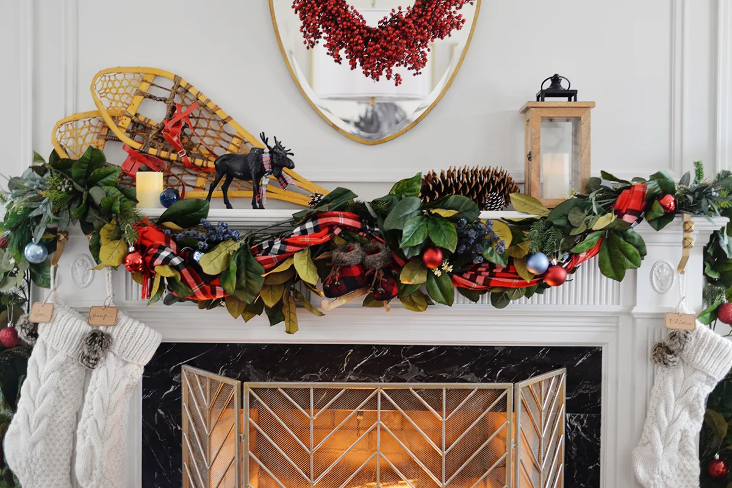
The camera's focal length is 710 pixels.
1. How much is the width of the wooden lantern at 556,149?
0.18 m
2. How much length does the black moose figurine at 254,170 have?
0.25 m
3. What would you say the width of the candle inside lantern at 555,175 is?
0.08 m
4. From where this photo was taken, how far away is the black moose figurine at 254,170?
1.92 m
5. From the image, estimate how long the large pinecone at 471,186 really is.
0.27 m
